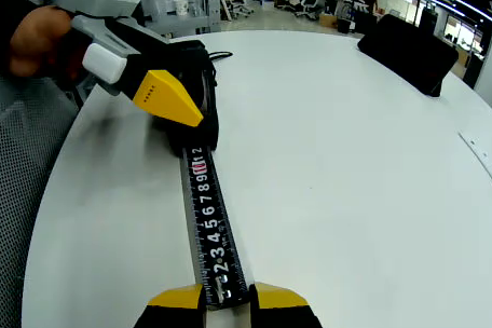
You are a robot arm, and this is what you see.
Tell me the distance from the viewpoint to the tape measure. Tell me briefly.
About 119 mm.
Ignore everything else; how wide is the tape measure? Tell me briefly.
Close to 23 mm.
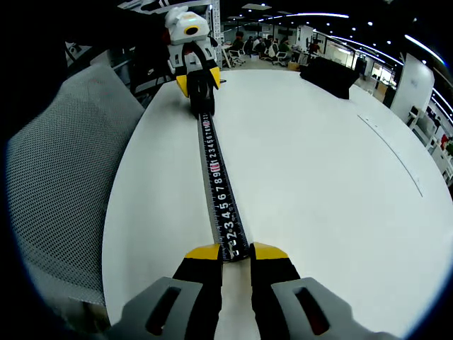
Tell me the distance from the viewpoint to the black tape measure. Tell me briefly.
About 133 mm.
Ignore everything else; how wide is the black tape measure? Tell me briefly.
Close to 23 mm.
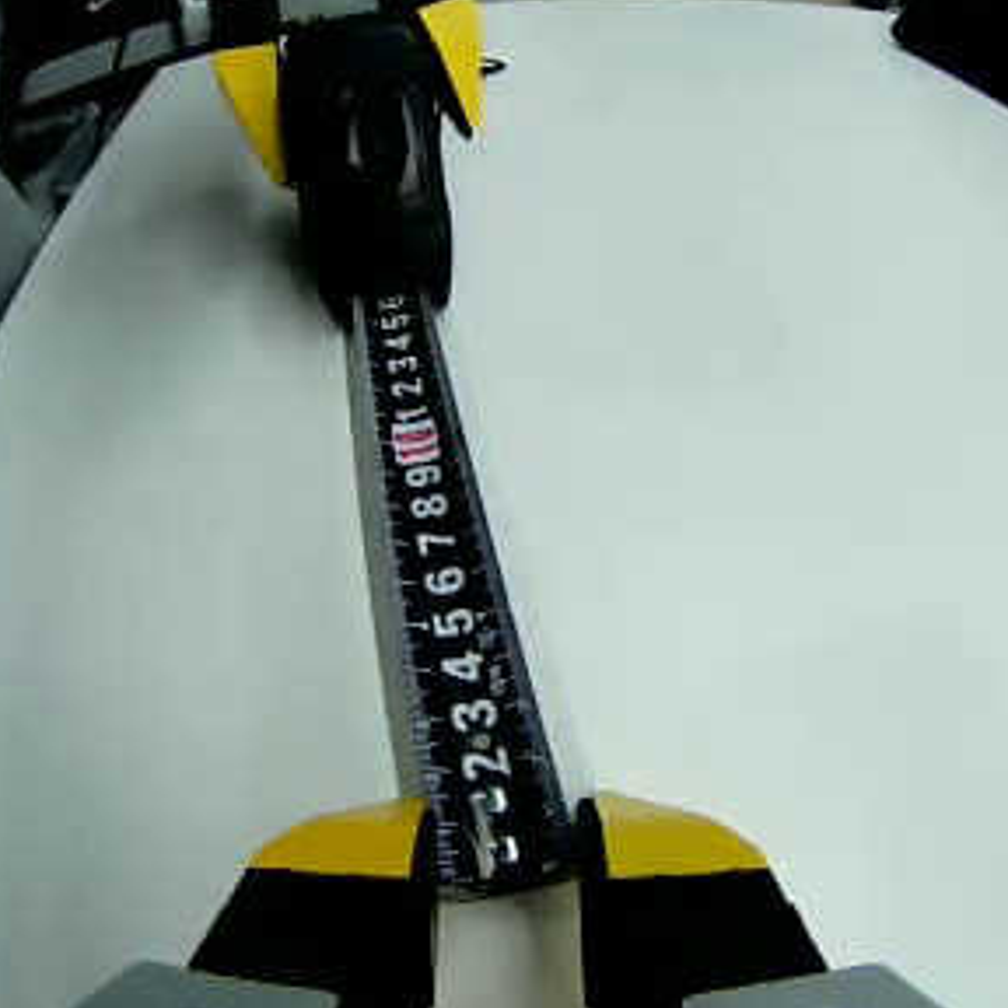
Tell me the distance from the viewpoint to the tape measure. Tell me briefly.
About 115 mm.
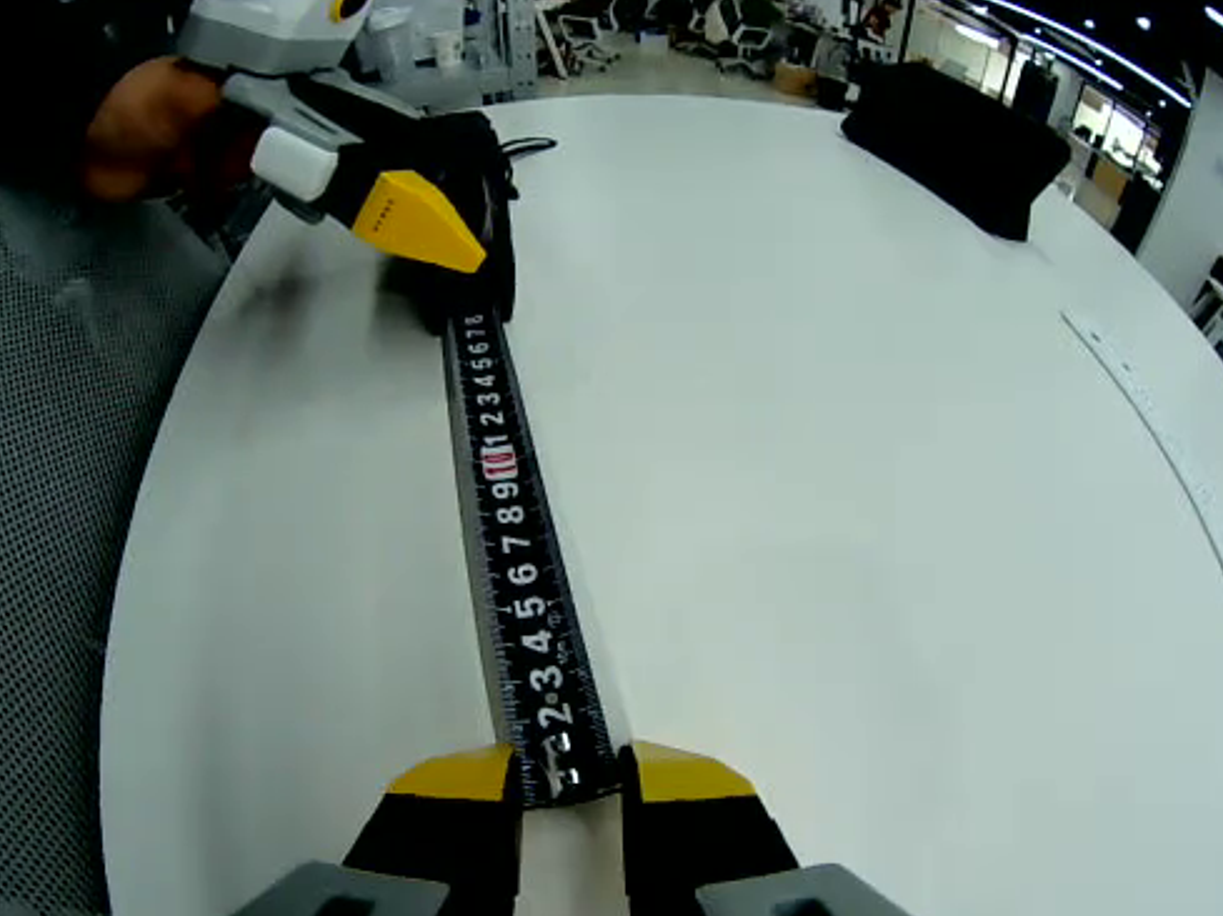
Tell me the distance from the viewpoint to the black tape measure. Tell me briefly.
About 130 mm.
